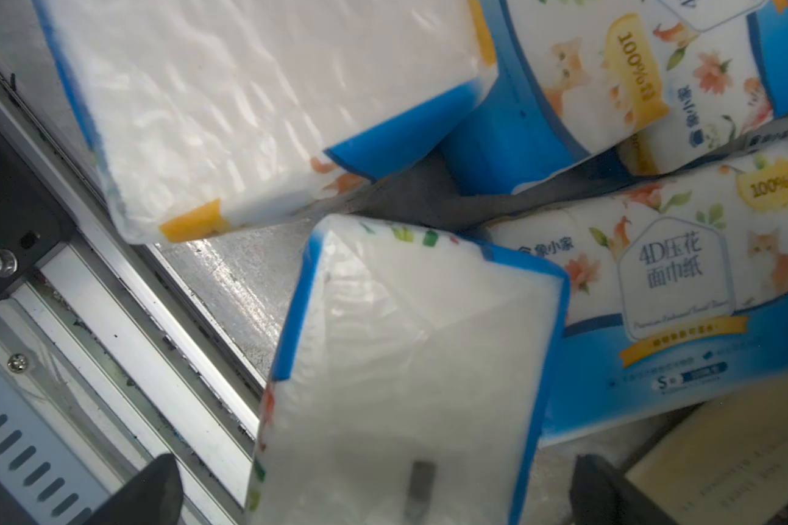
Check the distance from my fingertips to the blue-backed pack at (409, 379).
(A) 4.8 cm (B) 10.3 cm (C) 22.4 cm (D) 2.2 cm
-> (D) 2.2 cm
